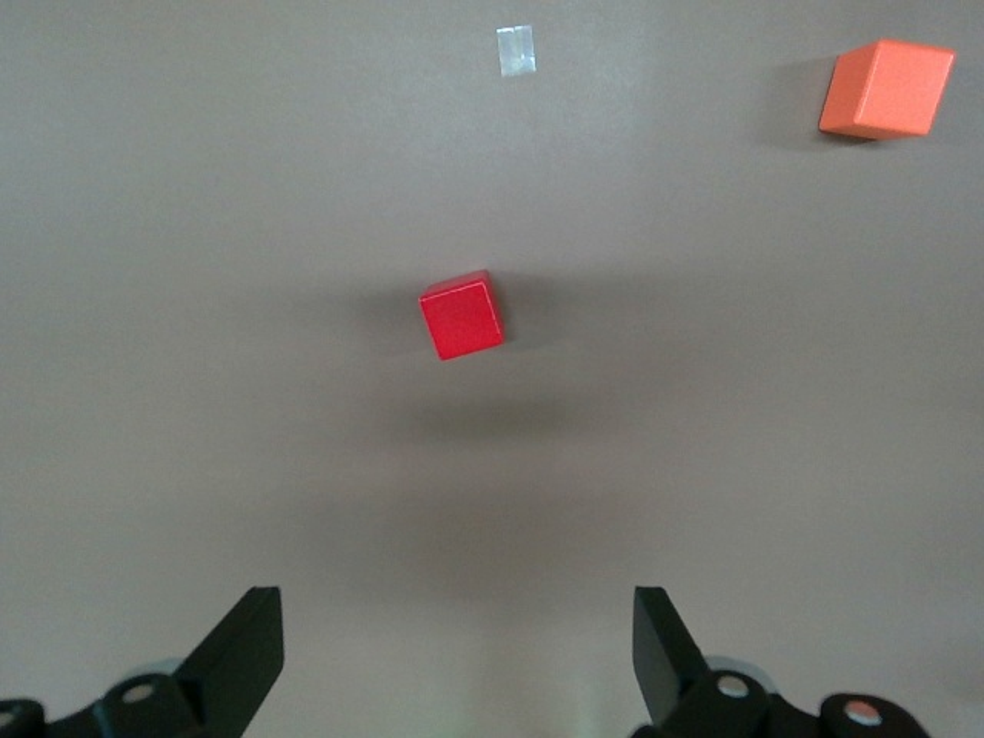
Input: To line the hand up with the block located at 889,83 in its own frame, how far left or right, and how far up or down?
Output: Right: 25.5 centimeters, up: 22.6 centimeters
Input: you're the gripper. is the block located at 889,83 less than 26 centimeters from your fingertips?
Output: No
